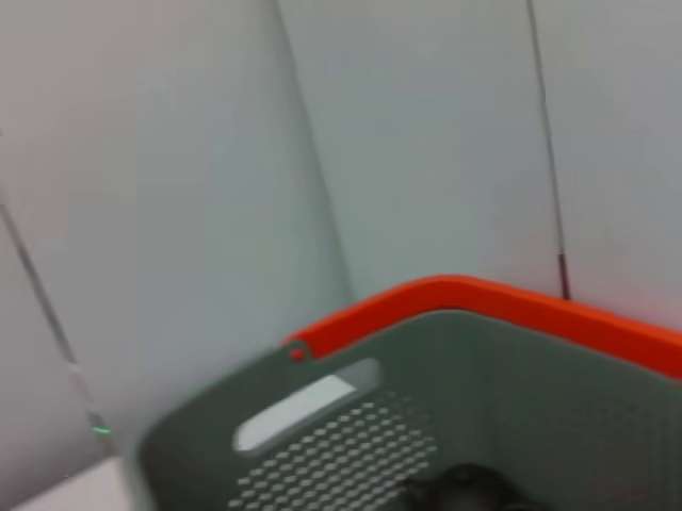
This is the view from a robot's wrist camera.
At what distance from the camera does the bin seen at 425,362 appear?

18.7in

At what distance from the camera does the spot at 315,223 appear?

31.4in

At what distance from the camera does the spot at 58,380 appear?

27.1in

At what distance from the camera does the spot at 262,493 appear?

17.5in

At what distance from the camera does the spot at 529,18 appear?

15.5in

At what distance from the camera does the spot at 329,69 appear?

25.6in

